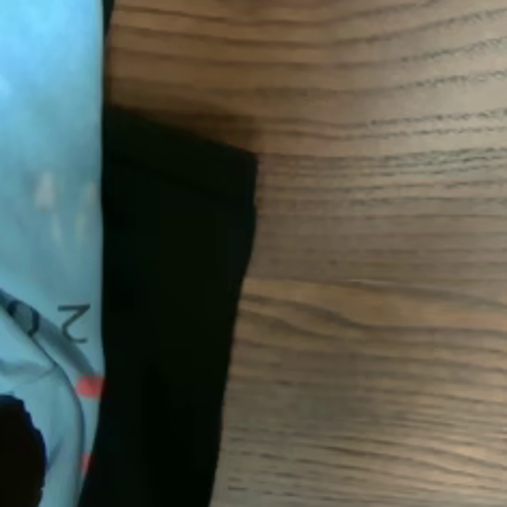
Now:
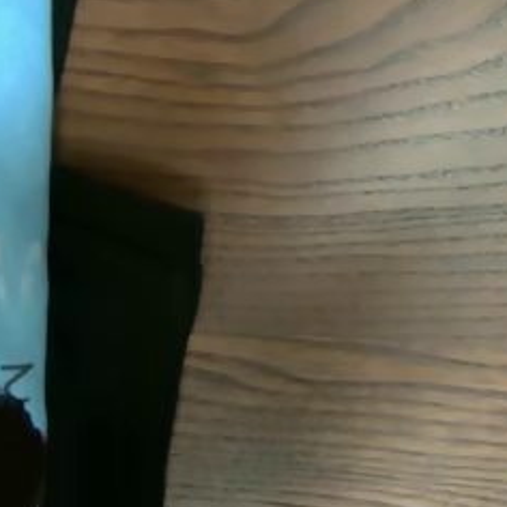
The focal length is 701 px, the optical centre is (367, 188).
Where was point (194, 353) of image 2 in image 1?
[248, 296]
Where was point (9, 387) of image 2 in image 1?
[67, 328]
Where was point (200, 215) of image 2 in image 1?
[254, 156]
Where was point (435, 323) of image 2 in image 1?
[494, 268]
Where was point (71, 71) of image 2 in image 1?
[122, 9]
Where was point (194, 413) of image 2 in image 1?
[249, 357]
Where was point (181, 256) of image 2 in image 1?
[235, 198]
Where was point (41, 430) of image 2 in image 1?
[100, 371]
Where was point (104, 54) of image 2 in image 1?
out of view
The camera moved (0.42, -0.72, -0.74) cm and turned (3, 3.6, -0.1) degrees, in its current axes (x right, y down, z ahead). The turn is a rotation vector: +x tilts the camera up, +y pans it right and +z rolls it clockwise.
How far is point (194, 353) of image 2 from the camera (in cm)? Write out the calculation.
In image 1: (248, 296)
Lens distortion: small
Without the rotation = (248, 296) rotated by (-3, -3.6, 0.1) degrees = (201, 335)
Disparity in y = 335 − 353 = -18 px
Pixels from centre = 335 − 188 = 147 px
Depth = (focal length × move down − pixels from centre × move ahead) / disparity = (701 × (-0.72) − 147 × (-0.74)) / (-18) = (-504.72 − (-108.78)) / (-18) = -395.94 / (-18) = 22.0 cm
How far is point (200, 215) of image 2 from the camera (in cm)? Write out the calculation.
In image 1: (254, 156)
Lens distortion: small
Without the rotation = (254, 156) rotated by (-3, -3.6, 0.1) degrees = (208, 192)
Disparity in y = 192 − 215 = -23 px
Pixels from centre = 192 − 188 = 4 px
Depth = (focal length × move down − pixels from centre × move ahead) / disparity = (701 × (-0.72) − 4 × (-0.74)) / (-23) = (-504.72 − (-2.96)) / (-23) = -501.76 / (-23) = 21.8 cm
